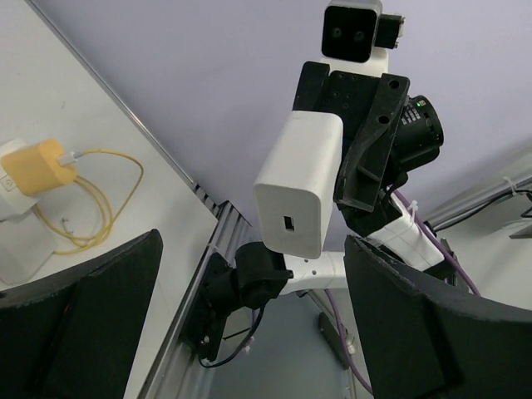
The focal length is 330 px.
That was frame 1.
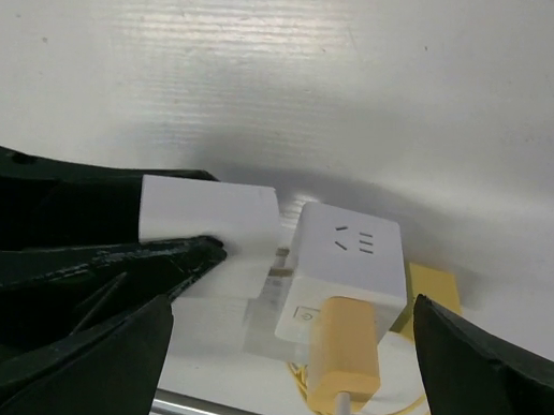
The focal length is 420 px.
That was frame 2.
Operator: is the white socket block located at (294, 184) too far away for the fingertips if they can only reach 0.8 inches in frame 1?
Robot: Yes.
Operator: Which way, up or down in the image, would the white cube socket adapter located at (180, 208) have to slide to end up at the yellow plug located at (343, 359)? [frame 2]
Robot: Down.
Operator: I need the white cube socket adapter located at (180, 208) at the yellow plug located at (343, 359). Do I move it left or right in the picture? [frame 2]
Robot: Right.
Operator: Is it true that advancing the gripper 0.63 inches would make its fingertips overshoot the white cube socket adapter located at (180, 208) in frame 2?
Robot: No.
